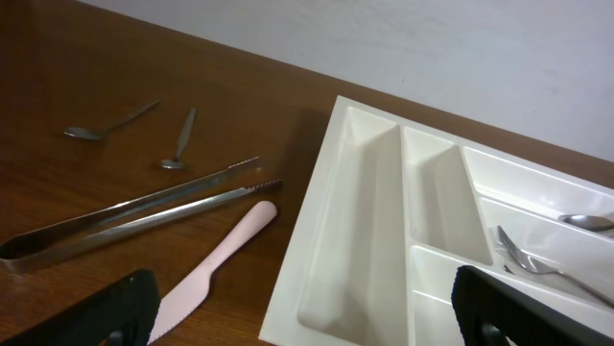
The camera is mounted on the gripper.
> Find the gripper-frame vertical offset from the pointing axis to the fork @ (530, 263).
Down 16.8 centimeters.
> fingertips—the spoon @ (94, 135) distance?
33.0 centimeters.
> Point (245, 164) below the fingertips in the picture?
No.
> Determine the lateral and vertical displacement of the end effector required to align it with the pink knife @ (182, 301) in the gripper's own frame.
Left 8.9 centimeters, then down 10.7 centimeters.
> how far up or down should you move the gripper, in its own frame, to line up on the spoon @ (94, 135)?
Down 3.4 centimeters.
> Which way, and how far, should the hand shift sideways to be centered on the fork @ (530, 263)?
Right 24.6 centimeters.
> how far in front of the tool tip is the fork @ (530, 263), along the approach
19.3 centimeters.
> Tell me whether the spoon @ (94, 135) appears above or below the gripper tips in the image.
Above.
